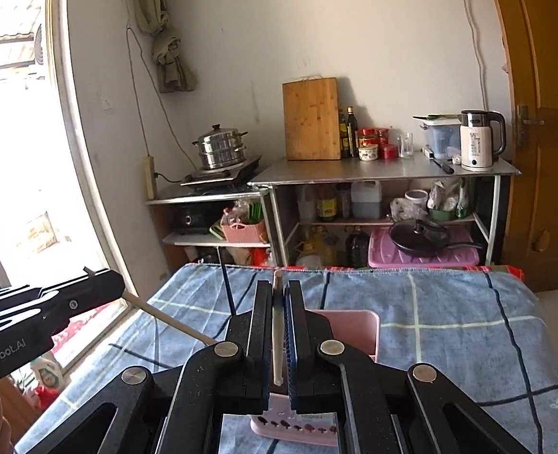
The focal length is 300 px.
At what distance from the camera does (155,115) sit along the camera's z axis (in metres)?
1.570

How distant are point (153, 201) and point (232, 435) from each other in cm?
143.5

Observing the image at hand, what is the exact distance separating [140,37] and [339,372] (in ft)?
6.300

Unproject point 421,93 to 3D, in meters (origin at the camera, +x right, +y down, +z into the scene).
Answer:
(0.755, -0.693, 1.322)

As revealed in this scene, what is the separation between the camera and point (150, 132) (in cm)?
153.8

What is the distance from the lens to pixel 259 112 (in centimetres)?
166.5

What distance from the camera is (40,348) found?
86 millimetres

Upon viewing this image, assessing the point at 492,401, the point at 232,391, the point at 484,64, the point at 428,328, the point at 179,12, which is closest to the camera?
the point at 232,391

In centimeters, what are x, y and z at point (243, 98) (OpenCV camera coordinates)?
(-21.2, -76.8, 165.8)

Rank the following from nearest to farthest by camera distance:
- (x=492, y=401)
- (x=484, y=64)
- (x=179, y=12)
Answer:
(x=492, y=401)
(x=484, y=64)
(x=179, y=12)

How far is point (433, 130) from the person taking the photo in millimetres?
1195

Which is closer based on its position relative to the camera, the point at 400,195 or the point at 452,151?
the point at 452,151

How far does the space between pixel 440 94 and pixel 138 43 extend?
1723 millimetres

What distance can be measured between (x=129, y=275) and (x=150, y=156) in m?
0.669

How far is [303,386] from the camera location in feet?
0.229

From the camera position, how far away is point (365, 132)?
145.7 centimetres

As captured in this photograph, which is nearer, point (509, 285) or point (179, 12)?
point (509, 285)

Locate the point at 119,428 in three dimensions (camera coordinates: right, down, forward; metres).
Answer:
(-0.035, 0.045, 0.047)

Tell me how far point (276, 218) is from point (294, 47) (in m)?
0.964

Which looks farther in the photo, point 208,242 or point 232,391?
point 208,242

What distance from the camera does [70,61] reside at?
99.7 centimetres

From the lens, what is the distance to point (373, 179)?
1178 millimetres

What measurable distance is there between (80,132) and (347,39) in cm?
145.3
